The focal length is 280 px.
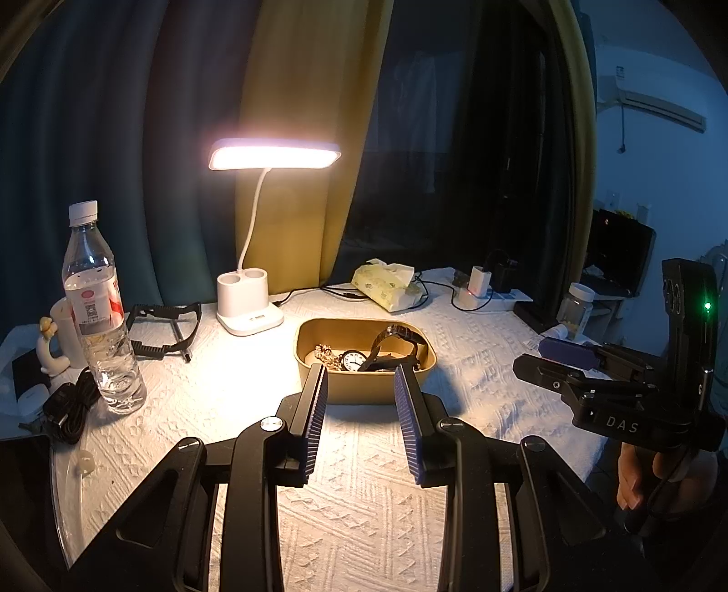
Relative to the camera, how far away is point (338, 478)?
0.21 m

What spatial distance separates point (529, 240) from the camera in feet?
3.33

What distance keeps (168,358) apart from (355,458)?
28.1cm

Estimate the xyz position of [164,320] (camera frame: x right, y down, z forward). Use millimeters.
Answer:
(-337, 38, 394)

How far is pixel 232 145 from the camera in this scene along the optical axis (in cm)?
21.5

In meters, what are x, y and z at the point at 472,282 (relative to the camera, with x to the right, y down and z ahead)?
(0.246, -0.034, 0.590)

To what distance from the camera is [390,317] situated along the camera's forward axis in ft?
1.69

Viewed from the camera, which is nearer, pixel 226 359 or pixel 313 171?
pixel 226 359

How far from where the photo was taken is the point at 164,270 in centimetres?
40.6

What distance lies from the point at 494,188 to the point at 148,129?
45.81 inches

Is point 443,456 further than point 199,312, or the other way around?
point 199,312

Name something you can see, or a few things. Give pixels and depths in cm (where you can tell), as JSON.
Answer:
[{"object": "yellow tray", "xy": [364, 392], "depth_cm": 29.5}, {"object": "lit desk lamp", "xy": [254, 291], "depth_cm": 43.9}, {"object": "water bottle", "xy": [102, 313]}, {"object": "gold chain", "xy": [325, 352]}]

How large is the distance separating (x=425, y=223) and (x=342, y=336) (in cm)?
54.7

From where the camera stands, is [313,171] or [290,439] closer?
[290,439]

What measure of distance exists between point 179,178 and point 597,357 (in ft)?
1.87

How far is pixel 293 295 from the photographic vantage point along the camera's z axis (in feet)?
1.82

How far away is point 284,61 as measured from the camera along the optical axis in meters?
0.33

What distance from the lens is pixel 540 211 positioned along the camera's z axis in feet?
3.08
